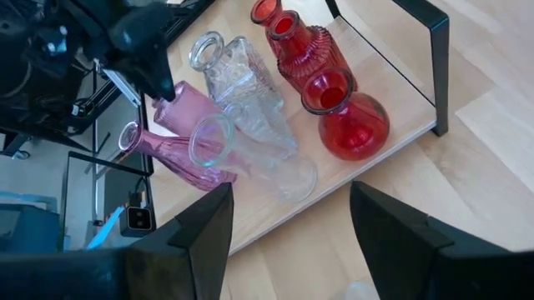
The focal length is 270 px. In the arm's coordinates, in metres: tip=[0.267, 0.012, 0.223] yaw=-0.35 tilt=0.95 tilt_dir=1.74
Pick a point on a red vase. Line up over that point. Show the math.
Red vase: pixel (355, 119)
Where the gripper would land: (402, 243)
Gap right in the image ≈ -0.002 m
Gap up in the image ≈ 0.096 m
Image right, in the arm's axes = (cos(yaw), sin(yaw)) = (cos(-0.35), sin(-0.35)) = (0.939, -0.343)
Image up, in the arm's axes = (-sin(yaw), cos(yaw)) = (0.343, 0.939)
Move = gap right · image right + gap up · image up = -0.002 · (0.939, -0.343) + 0.096 · (0.343, 0.939) = (0.031, 0.091) m
Target = tip + move = (0.267, 0.012) + (0.031, 0.091) = (0.298, 0.103) m
Distance to move = √(0.031² + 0.091²) = 0.096 m
Already lined up (within 0.02 m)? 0.096 ≥ 0.02, so no
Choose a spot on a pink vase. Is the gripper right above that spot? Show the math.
Pink vase: pixel (168, 148)
Where the gripper would land: (402, 243)
Gap right in the image ≈ -0.201 m
Gap up in the image ≈ 0.100 m
Image right, in the arm's axes = (cos(yaw), sin(yaw)) = (cos(-0.35), sin(-0.35)) = (0.939, -0.343)
Image up, in the arm's axes = (-sin(yaw), cos(yaw)) = (0.343, 0.939)
Move = gap right · image right + gap up · image up = -0.201 · (0.939, -0.343) + 0.100 · (0.343, 0.939) = (-0.154, 0.163) m
Target = tip + move = (0.267, 0.012) + (-0.154, 0.163) = (0.113, 0.175) m
Distance to move = √((-0.154)² + 0.163²) = 0.224 m
Lined up (within 0.02 m)? 0.224 ≥ 0.02, so no
